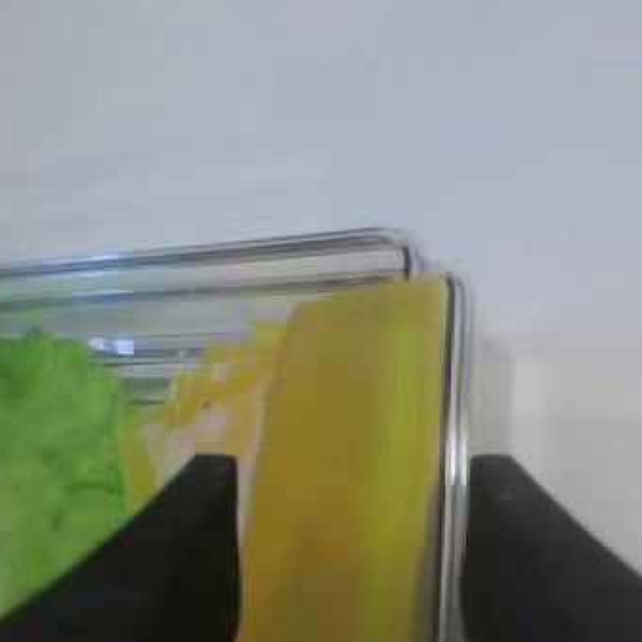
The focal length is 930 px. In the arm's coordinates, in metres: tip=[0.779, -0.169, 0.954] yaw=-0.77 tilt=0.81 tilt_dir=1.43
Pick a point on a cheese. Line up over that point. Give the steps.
Cheese: pixel (342, 534)
Going straight down, the gripper lands at: (607, 548)
Error right in the image ~ -0.028 m
Error up in the image ~ 0.001 m
Image right, in the arm's axes = (cos(yaw), sin(yaw)) = (cos(-0.77), sin(-0.77)) = (0.718, -0.696)
Image up, in the arm's axes = (-sin(yaw), cos(yaw)) = (0.696, 0.718)
Move = error right * image right + error up * image up = -0.028 * (0.718, -0.696) + 0.001 * (0.696, 0.718) = (-0.019, 0.020) m
Goal = tip + move = (0.779, -0.169) + (-0.019, 0.020) = (0.760, -0.149) m
Length of the move = sqrt((-0.019)**2 + 0.020**2) = 0.028 m
Already lined up (within 0.02 m)? 0.028 >= 0.02, so no
